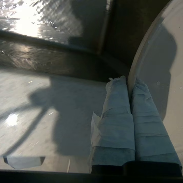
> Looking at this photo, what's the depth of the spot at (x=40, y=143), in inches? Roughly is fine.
8
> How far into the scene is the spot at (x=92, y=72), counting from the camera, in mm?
243
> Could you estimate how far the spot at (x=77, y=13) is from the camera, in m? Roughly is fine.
0.36
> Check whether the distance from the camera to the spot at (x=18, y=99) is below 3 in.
No.
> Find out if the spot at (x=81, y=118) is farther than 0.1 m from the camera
Yes.
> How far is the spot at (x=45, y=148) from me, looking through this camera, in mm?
205
